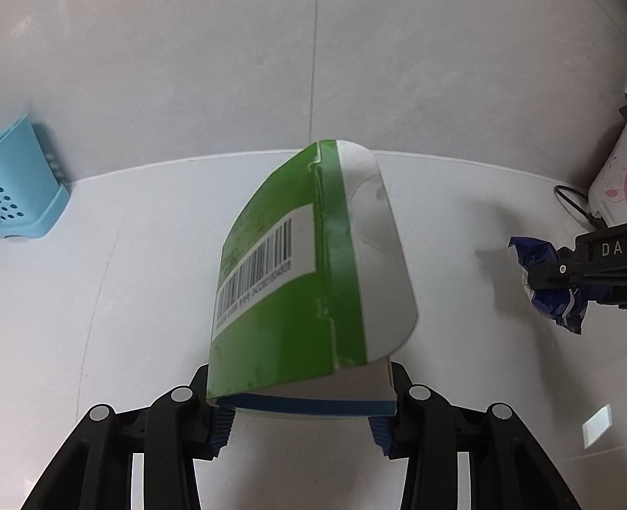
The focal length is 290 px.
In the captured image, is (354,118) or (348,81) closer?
(348,81)

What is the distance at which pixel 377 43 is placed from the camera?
0.215m

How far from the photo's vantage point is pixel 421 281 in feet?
0.726

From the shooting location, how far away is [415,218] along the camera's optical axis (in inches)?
10.33

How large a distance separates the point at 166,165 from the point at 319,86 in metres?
0.193

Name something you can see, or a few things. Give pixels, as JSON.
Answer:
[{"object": "light blue utensil holder", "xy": [13, 190]}, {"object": "blue wrappers", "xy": [553, 303]}]

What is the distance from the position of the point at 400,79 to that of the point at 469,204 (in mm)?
154

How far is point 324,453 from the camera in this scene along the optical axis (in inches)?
5.64

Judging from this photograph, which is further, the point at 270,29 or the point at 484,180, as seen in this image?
the point at 484,180

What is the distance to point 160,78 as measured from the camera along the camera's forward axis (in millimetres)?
212

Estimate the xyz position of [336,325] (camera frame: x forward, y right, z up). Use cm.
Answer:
(5.0, 0.4, -1.3)

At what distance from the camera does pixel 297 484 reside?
0.428ft

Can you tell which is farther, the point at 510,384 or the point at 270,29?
the point at 270,29

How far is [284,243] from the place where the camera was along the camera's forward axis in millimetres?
67

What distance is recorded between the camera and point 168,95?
23.0 cm

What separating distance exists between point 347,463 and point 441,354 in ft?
0.333

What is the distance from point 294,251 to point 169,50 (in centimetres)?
26.4

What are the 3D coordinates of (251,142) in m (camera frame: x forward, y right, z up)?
(0.297, -0.067, 0.126)
